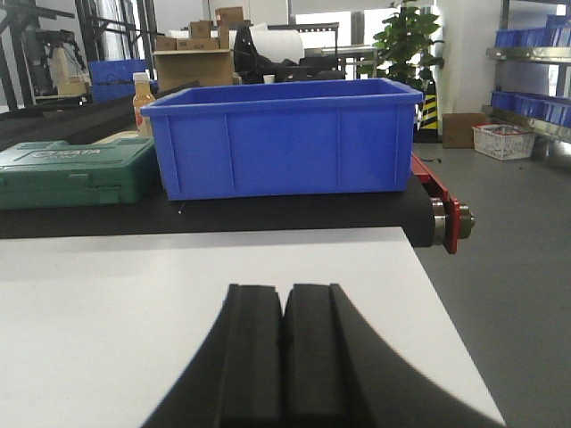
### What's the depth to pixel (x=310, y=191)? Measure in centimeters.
About 79.9 cm from the camera.

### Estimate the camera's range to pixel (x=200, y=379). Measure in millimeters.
It's roughly 82 mm from the lens.

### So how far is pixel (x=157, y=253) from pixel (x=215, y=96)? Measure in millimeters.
Looks like 487 mm.

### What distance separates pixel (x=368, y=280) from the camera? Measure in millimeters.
Around 587 mm.

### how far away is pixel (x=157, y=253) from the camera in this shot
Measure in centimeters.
Estimated at 70.8 cm.

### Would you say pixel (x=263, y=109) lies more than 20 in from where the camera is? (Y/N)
Y

